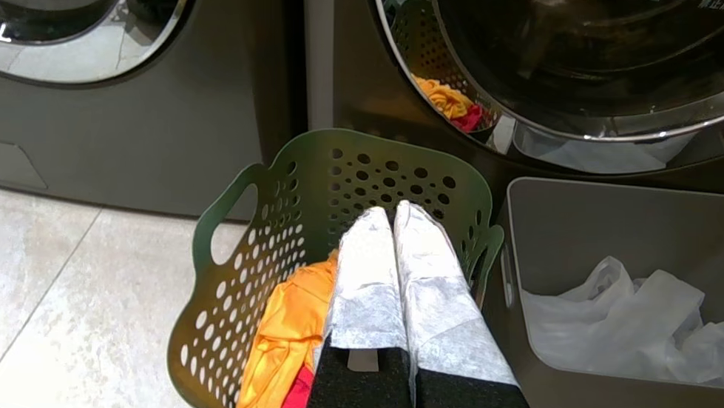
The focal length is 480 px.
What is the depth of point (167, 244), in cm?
88.0
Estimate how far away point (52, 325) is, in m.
0.774
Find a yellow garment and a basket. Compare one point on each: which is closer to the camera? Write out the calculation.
Yellow garment: pixel (450, 102), depth ≈ 57.9 cm
Basket: pixel (342, 170), depth ≈ 67.2 cm
Depths: 57.9 < 67.2
Closer to the camera: yellow garment
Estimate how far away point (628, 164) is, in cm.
58.6
